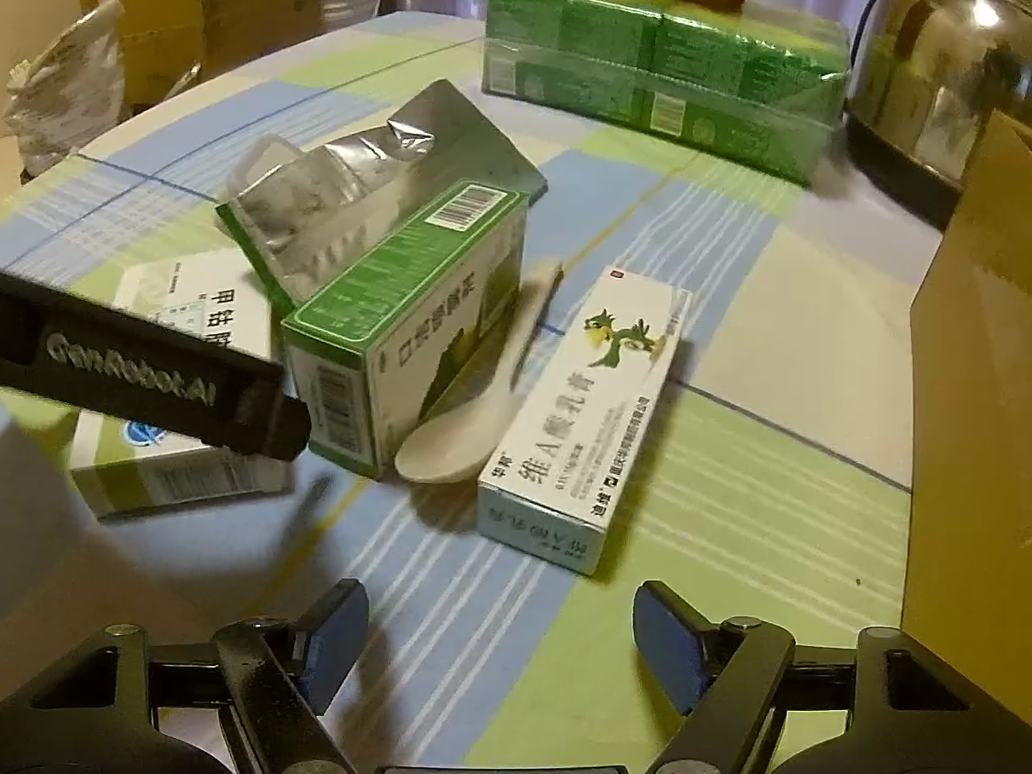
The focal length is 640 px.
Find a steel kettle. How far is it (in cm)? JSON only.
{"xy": [954, 43], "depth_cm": 29.2}
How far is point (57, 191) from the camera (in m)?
0.34
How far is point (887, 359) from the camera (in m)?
0.26
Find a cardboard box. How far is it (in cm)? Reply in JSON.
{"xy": [551, 487], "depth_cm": 17.2}
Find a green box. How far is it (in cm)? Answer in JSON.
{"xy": [385, 337], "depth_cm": 17.3}
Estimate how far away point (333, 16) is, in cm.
117.1
